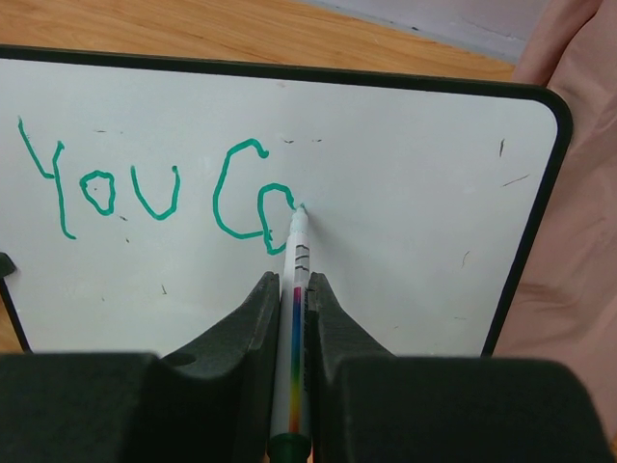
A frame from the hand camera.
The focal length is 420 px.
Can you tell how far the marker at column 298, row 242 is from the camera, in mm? 171 millimeters
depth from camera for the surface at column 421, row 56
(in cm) 43.2 centimeters
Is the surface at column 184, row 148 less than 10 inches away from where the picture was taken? yes
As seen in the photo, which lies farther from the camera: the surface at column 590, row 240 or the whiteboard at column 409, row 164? the surface at column 590, row 240
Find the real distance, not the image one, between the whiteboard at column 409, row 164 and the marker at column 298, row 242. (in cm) 6.0 centimeters
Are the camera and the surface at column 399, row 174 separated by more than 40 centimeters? no
